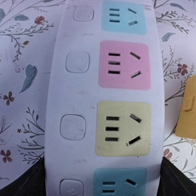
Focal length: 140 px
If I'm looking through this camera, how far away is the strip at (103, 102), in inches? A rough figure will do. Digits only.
3

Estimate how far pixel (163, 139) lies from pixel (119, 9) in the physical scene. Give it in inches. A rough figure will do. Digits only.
4

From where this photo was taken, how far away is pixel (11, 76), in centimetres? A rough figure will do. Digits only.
12

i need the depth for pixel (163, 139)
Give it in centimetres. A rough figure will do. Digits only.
8

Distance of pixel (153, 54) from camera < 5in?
yes

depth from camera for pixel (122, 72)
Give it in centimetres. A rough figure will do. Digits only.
9

